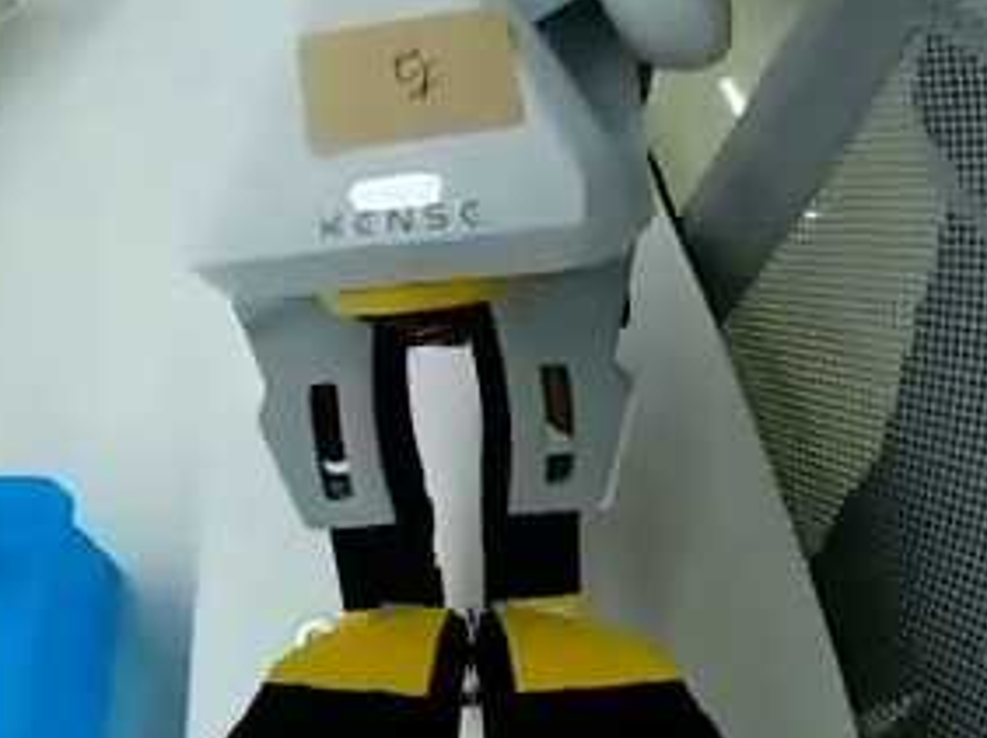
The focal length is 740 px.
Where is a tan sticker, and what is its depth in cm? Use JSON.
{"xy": [425, 78], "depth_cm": 8.0}
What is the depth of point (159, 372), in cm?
28.8
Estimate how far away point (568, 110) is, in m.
0.084
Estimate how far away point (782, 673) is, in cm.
18.5
